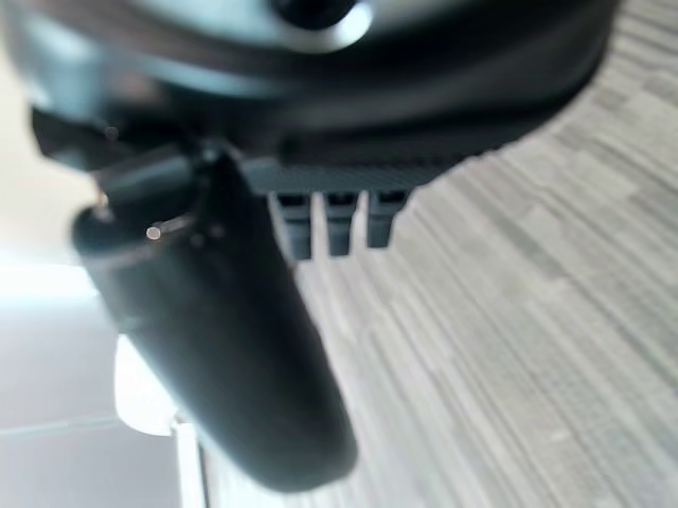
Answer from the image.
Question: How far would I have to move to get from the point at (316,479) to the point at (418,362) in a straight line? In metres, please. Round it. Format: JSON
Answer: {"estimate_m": 0.73}

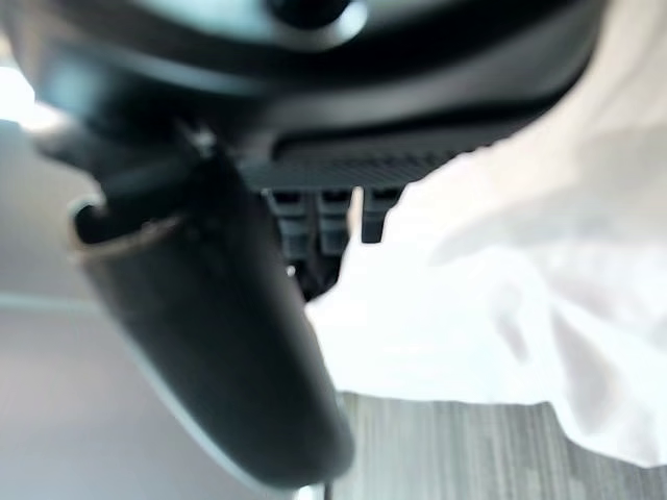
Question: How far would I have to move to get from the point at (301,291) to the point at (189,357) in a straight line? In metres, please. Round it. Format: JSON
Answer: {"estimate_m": 0.15}

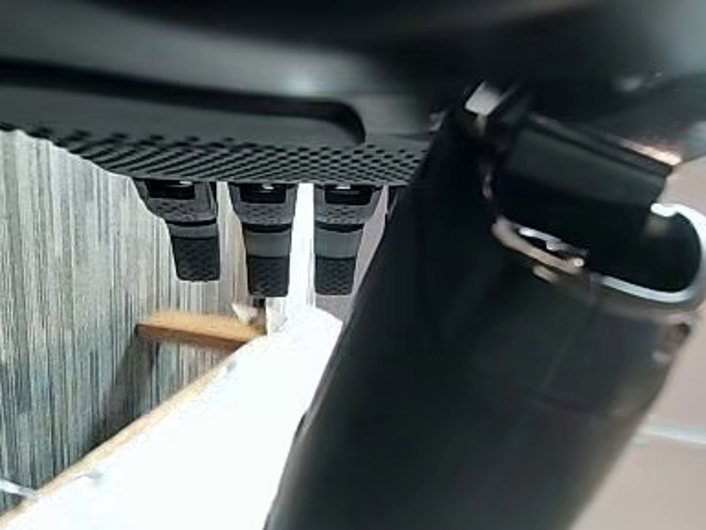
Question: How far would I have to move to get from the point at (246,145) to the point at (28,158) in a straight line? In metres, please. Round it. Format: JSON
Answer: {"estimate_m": 1.00}

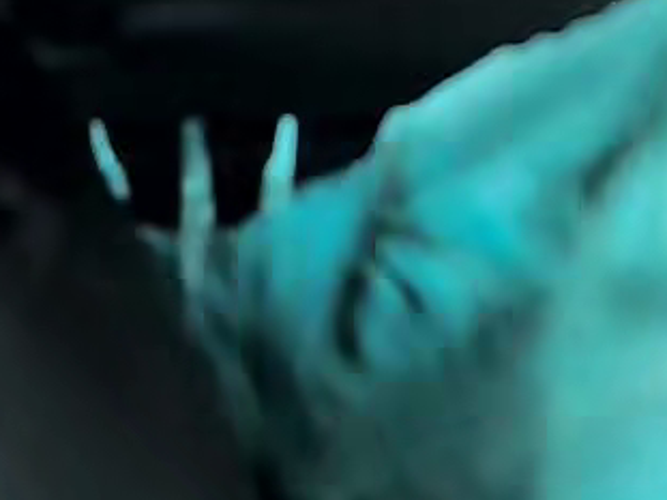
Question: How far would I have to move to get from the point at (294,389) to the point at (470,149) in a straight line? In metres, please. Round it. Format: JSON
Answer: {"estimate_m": 0.08}

